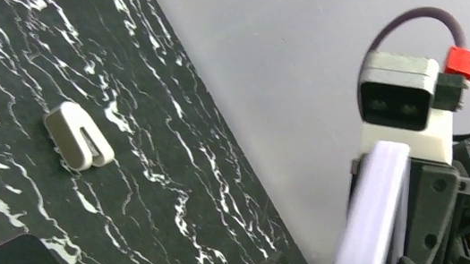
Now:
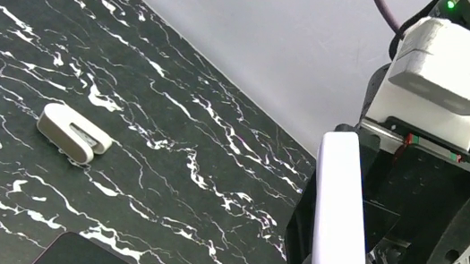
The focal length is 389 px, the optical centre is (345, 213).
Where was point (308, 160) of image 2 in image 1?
[287, 240]
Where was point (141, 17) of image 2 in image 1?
[179, 62]
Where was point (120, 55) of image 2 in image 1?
[148, 85]
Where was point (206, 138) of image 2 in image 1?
[201, 187]
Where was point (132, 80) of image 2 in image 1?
[152, 110]
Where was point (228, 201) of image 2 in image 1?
[203, 256]
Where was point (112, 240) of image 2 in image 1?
[72, 258]
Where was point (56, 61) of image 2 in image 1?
[88, 68]
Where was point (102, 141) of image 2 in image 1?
[105, 155]
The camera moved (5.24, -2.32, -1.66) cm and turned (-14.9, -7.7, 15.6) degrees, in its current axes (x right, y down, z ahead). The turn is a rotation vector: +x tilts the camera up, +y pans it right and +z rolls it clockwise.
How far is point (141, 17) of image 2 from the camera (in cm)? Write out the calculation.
In image 1: (179, 62)
Lens distortion: small
Without the rotation = (179, 62) rotated by (14.9, 7.7, -15.6) degrees = (170, -6)
Disparity in x = 170 - 141 = 29 px
Pixels from centre = 170 - 345 = -175 px
Depth = (focal length · move right - pixels from centre · move ahead) / disparity = (389 · 5.24 - (-175) · (-1.66)) / 29 = (2038.36 - 290.5) / 29 = 1747.86 / 29 = 60.3 cm
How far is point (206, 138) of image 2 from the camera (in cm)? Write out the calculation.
In image 1: (201, 187)
Lens distortion: small
Without the rotation = (201, 187) rotated by (14.9, 7.7, -15.6) degrees = (238, 119)
Disparity in x = 238 - 206 = 32 px
Pixels from centre = 238 - 345 = -107 px
Depth = (focal length · move right - pixels from centre · move ahead) / disparity = (389 · 5.24 - (-107) · (-1.66)) / 32 = (2038.36 - 177.62) / 32 = 1860.74 / 32 = 58.1 cm
